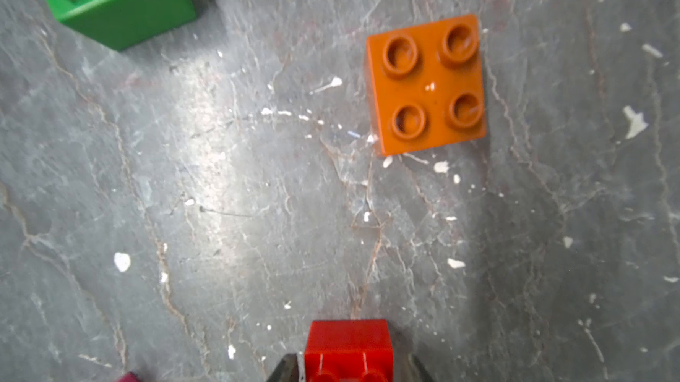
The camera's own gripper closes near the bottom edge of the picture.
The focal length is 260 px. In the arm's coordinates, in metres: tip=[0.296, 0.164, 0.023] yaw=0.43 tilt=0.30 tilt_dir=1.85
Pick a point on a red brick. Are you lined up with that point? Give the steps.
Red brick: at (349, 370)
Where the gripper would land: (355, 366)
Offset right in the image ≈ -0.002 m
Offset up in the image ≈ 0.003 m
Image right, in the arm's axes = (cos(yaw), sin(yaw)) = (cos(0.43), sin(0.43)) = (0.909, 0.417)
Image up, in the arm's axes = (-sin(yaw), cos(yaw)) = (-0.417, 0.909)
Move = offset right × image right + offset up × image up = -0.002 × (0.909, 0.417) + 0.003 × (-0.417, 0.909) = (-0.003, 0.002) m
Goal = tip + move = (0.296, 0.164) + (-0.003, 0.002) = (0.293, 0.166) m
Distance to move = √((-0.003)² + 0.002²) = 0.004 m
Lined up (within 0.02 m)? 0.004 < 0.02, so yes
